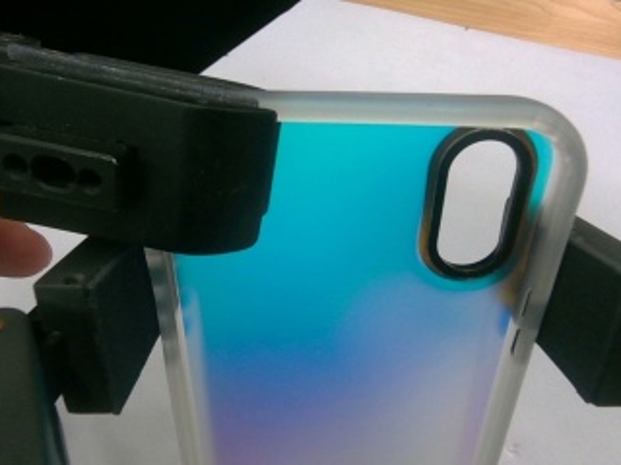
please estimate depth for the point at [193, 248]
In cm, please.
The point at [193, 248] is at a depth of 6 centimeters.

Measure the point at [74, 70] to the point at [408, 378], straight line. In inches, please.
The point at [74, 70] and the point at [408, 378] are 3 inches apart.

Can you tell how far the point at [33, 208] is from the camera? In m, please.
The distance between the lens and the point at [33, 208] is 0.06 meters.

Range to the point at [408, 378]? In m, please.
The distance from the camera to the point at [408, 378] is 0.08 meters.

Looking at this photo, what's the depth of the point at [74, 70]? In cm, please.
The point at [74, 70] has a depth from the camera of 6 centimeters.

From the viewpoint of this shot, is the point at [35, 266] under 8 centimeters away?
no

